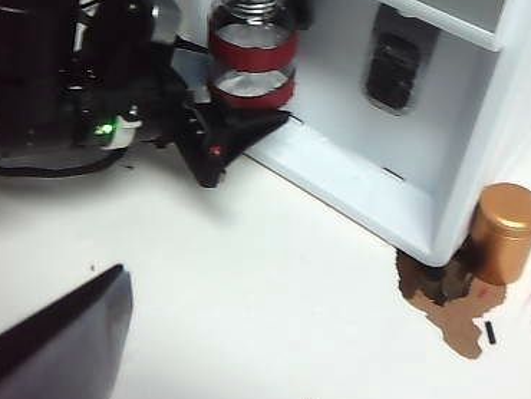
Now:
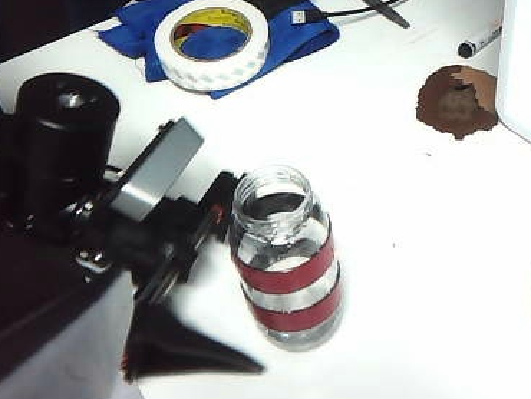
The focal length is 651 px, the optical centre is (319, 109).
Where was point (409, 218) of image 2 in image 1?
[107, 240]
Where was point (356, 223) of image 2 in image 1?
[47, 254]
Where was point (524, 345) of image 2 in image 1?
[226, 350]
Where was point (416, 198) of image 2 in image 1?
[115, 218]
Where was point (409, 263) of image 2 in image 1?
hidden
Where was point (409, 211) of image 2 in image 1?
[107, 233]
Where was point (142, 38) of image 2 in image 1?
out of view
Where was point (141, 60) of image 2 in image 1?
out of view
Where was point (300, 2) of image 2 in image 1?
out of view
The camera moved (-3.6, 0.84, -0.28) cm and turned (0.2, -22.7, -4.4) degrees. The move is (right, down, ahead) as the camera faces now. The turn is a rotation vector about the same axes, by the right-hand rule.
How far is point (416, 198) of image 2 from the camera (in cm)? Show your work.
Same point in image 1: (115, 218)
Lens distortion: small
Without the rotation = (115, 218) rotated by (-0.2, 22.7, 4.4) degrees = (372, 210)
Shift in x = 372 - 416 = -44 px
Pixels from centre = 372 - 319 = 53 px
Depth = (focal length · move right - pixels from centre · move ahead) / shift = (651 · (-3.6) - 53 · (-0.28)) / (-44) = (-2343.6 - (-14.84)) / (-44) = -2328.76 / (-44) = 52.9 cm
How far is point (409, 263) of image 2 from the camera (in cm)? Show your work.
Same point in image 1: hidden, so can't triangulate
Depth ≈ 49.0 cm
